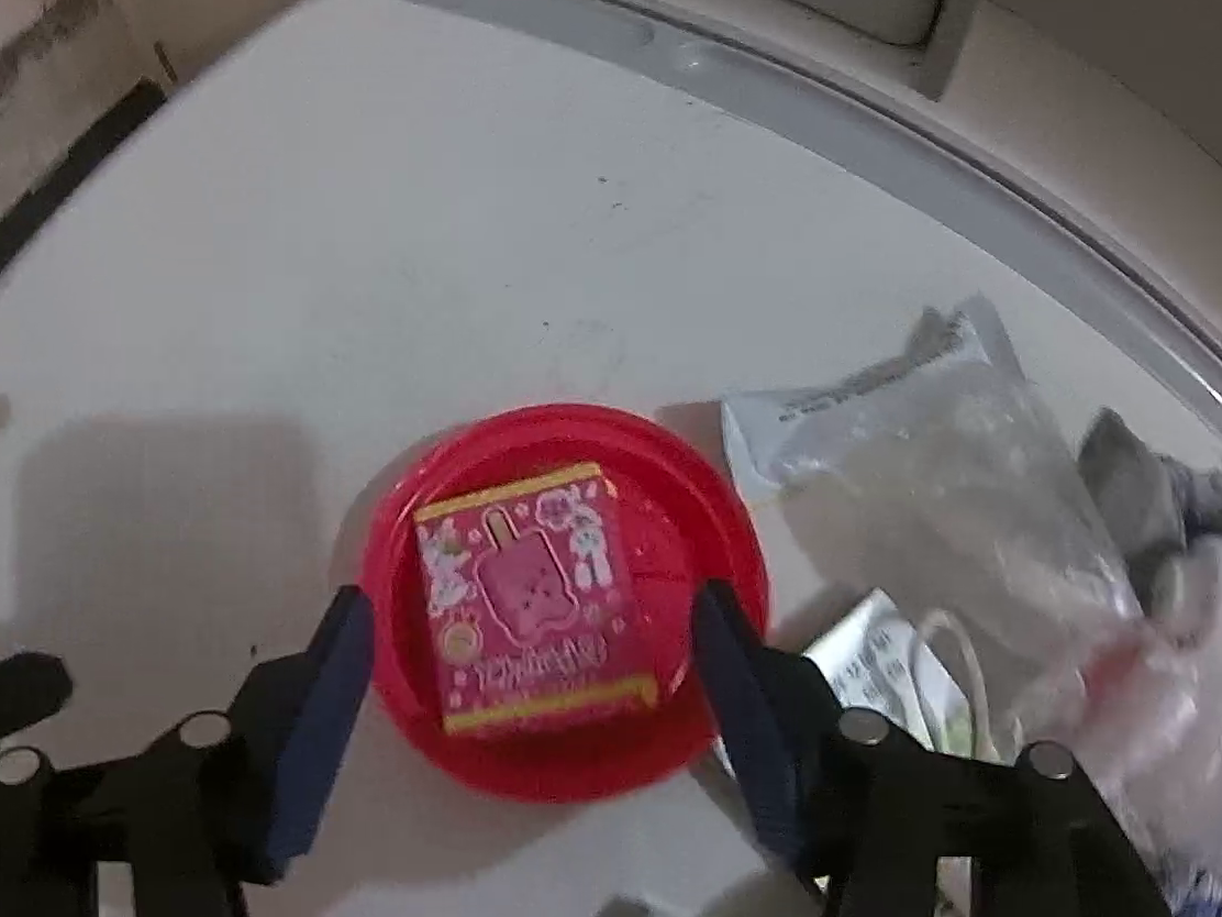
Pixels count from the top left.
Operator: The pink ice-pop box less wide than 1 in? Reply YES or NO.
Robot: NO
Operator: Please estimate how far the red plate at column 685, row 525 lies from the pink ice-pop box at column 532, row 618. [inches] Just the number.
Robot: 1.6
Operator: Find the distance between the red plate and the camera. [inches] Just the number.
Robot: 5.8
